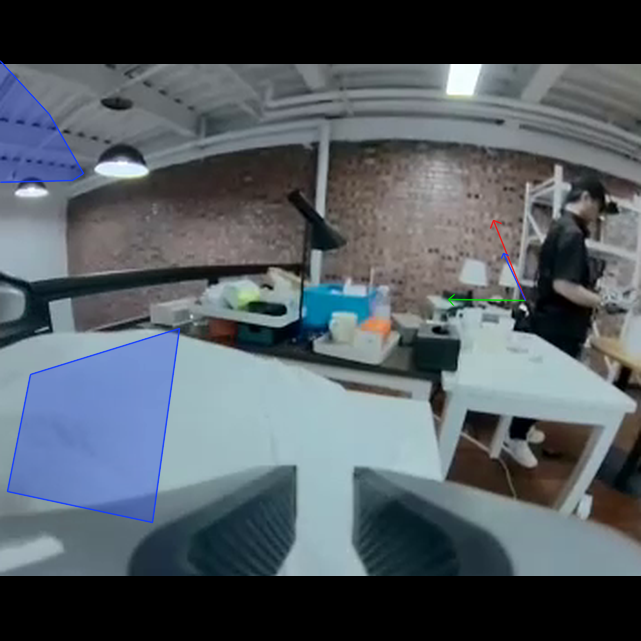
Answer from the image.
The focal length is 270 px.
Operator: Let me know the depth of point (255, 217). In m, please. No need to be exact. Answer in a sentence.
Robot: Along the camera's viewing axis, point (255, 217) is 3.2 m out.
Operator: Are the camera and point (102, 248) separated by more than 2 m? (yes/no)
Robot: Yes
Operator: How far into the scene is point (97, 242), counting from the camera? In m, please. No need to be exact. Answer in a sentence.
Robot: In camera coordinates, point (97, 242) has a depth of 4.2 m.
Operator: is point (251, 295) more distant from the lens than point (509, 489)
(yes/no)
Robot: No
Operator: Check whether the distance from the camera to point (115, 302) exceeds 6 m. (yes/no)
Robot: No
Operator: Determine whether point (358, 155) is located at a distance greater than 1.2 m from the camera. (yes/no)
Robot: Yes
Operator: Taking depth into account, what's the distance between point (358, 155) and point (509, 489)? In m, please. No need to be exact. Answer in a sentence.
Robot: As the crow flies, point (358, 155) to point (509, 489) is 3.1 m.
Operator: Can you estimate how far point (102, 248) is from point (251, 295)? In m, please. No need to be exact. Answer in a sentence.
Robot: Point (251, 295) and point (102, 248) are 5.1 m apart.
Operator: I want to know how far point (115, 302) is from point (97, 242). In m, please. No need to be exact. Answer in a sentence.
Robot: A straight line from point (115, 302) to point (97, 242) would be 1.2 m long.
